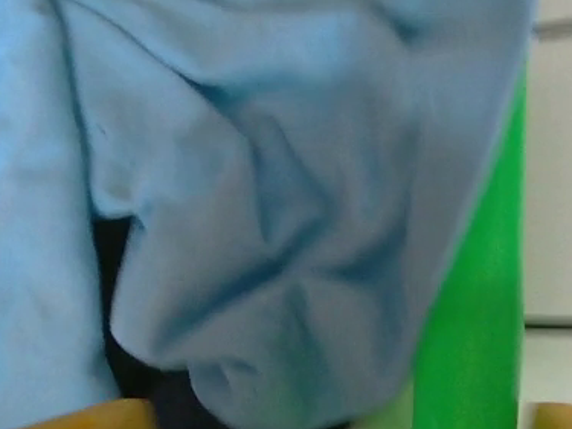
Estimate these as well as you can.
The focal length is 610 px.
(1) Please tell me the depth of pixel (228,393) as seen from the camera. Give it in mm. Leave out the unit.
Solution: 124
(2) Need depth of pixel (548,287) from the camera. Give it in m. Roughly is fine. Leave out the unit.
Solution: 0.18
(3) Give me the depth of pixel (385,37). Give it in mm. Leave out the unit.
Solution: 132
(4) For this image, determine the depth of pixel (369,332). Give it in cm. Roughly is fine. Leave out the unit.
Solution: 12
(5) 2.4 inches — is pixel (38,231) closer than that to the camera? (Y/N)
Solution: N.
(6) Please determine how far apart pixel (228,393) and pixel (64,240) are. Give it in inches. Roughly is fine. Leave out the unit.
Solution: 2
